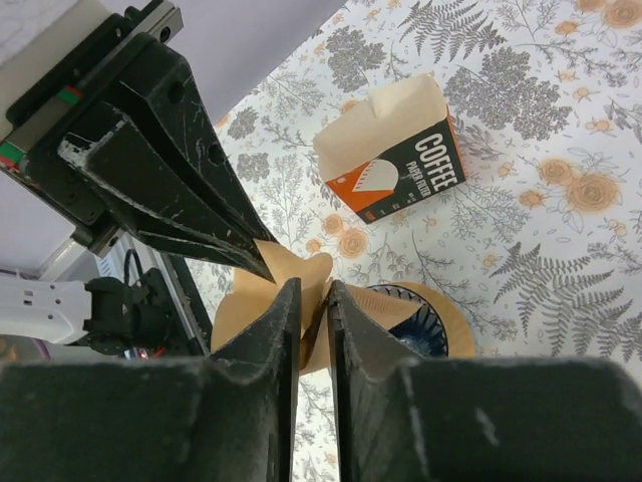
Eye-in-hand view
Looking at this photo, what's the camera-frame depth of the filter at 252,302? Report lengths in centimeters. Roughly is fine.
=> 21 centimeters
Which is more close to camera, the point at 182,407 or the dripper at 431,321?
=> the point at 182,407
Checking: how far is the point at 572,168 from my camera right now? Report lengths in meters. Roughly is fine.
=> 0.42 meters
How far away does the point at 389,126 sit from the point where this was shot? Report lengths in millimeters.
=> 375 millimeters
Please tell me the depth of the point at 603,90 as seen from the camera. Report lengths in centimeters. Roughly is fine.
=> 43 centimeters
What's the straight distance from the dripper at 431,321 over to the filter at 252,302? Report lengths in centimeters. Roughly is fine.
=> 17 centimeters
